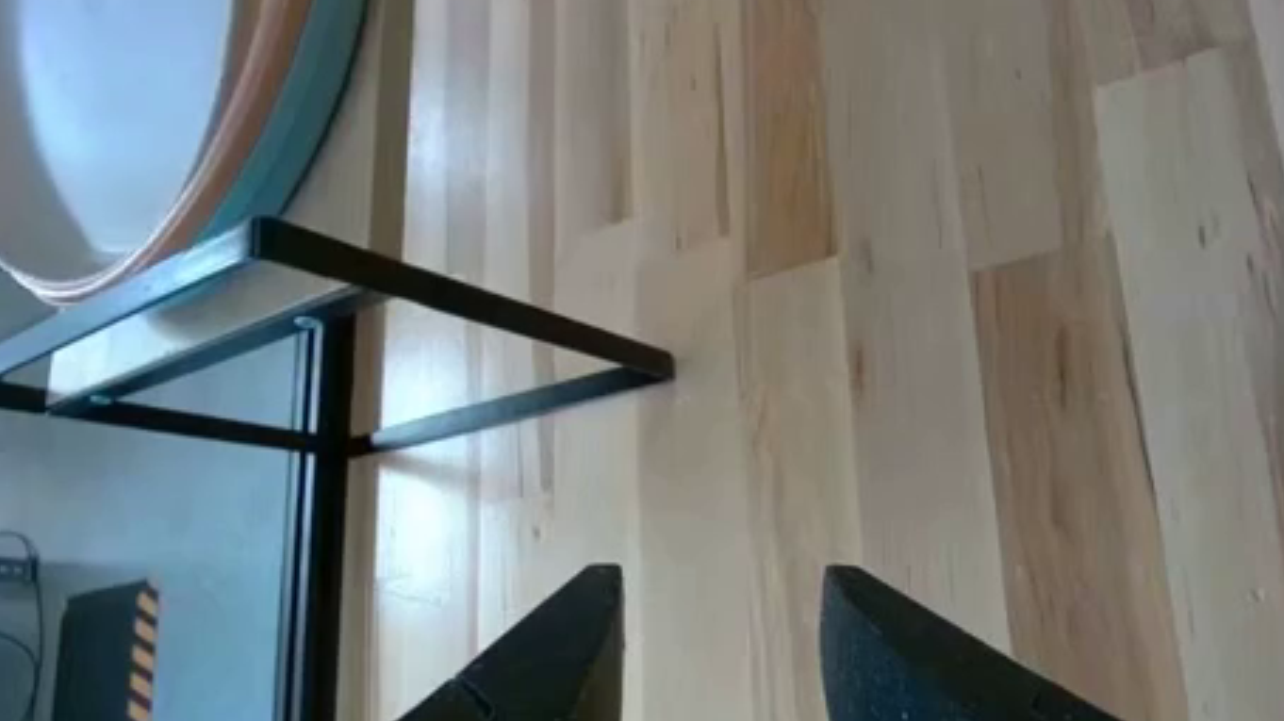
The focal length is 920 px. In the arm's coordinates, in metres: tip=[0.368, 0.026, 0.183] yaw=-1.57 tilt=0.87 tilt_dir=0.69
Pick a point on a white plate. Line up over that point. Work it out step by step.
White plate: at (63, 32)
Where the gripper would land: (1100, 670)
Error right in the image ≈ -0.271 m
Error up in the image ≈ 0.222 m
Image right, in the arm's axes = (cos(yaw), sin(yaw)) = (cos(-1.57), sin(-1.57)) = (0.001, -1.000)
Image up, in the arm's axes = (-sin(yaw), cos(yaw)) = (1.000, 0.001)
Move = error right · image right + error up · image up = -0.271 · (0.001, -1.000) + 0.222 · (1.000, 0.001) = (0.222, 0.271) m
New position = tip + move = (0.368, 0.026) + (0.222, 0.271) = (0.590, 0.297) m
Distance to move = √(0.222² + 0.271²) = 0.350 m
Lined up already (within 0.02 m)? 0.350 ≥ 0.02, so no
